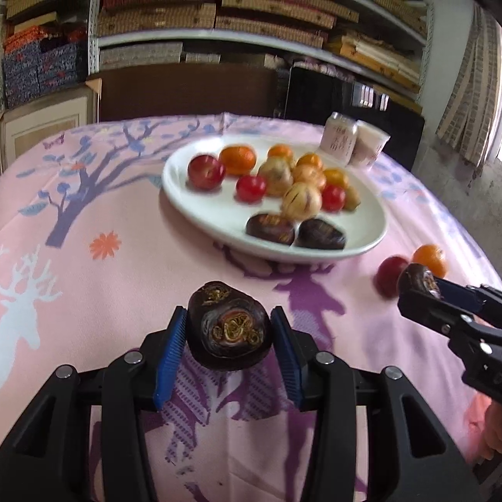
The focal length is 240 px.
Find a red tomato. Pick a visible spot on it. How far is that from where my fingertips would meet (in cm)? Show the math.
Where the fingertips would meet: at (227, 316), depth ≈ 13.1 cm
Red tomato: at (207, 173), depth ≈ 23.5 cm
Ahead = object depth - fingertip depth = 23.5 - 13.1 = 10.4 cm
Right of the fingertips ≈ -2.1 cm
Down from the fingertips ≈ -11.8 cm
Straight-line distance = √(ahead² + right² + down²) = √(10.4² + (-2.1)² + (-11.8)²) = 15.9 cm
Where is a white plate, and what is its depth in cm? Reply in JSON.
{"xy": [217, 213], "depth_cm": 23.2}
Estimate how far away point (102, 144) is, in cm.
34.6
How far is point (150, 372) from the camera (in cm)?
7.3
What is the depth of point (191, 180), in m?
0.241
